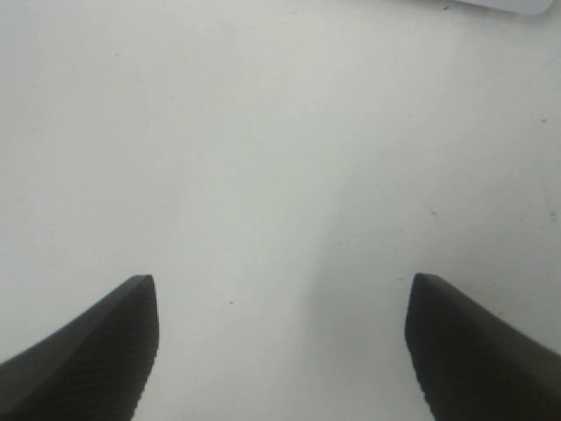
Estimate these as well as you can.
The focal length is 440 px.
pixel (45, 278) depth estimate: 271 mm.
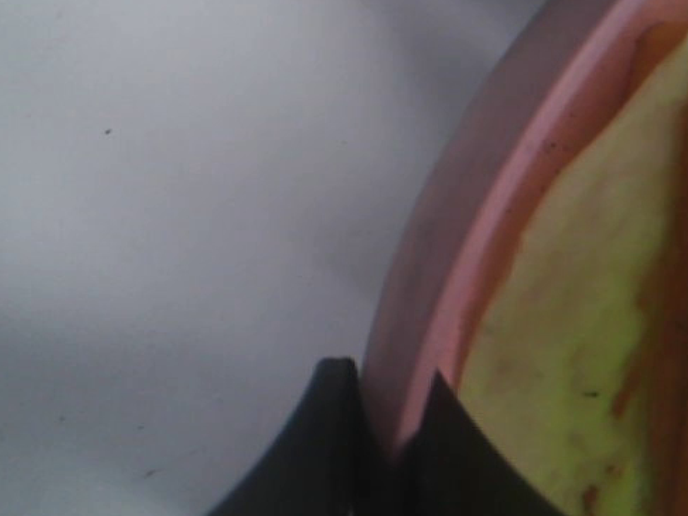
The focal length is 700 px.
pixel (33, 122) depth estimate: 205 mm.
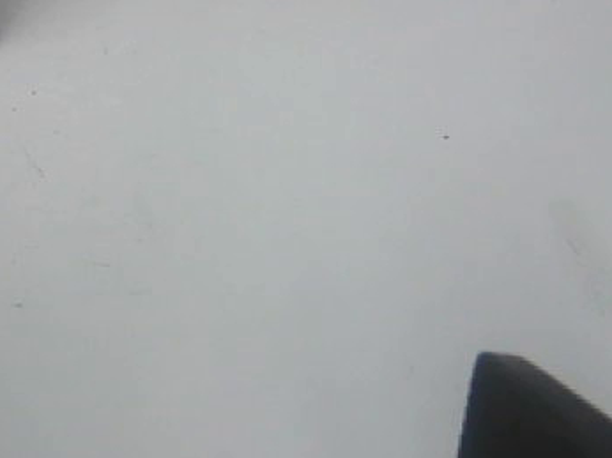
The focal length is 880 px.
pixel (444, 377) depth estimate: 397 mm.
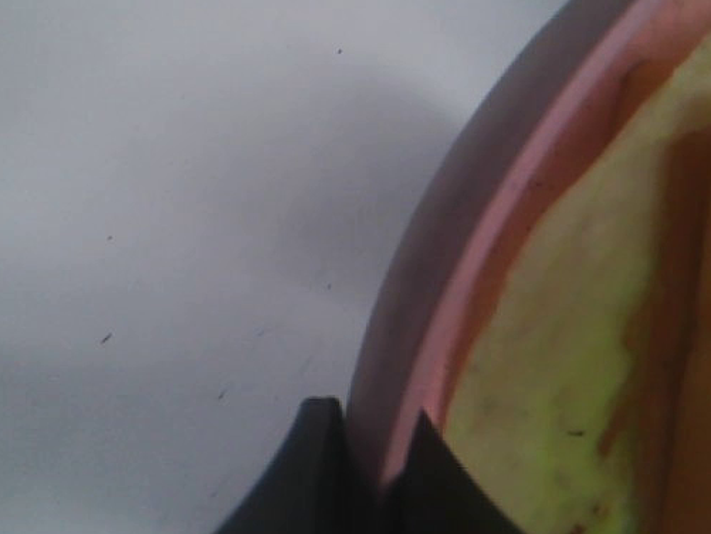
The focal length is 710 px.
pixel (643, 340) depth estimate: 141 mm.
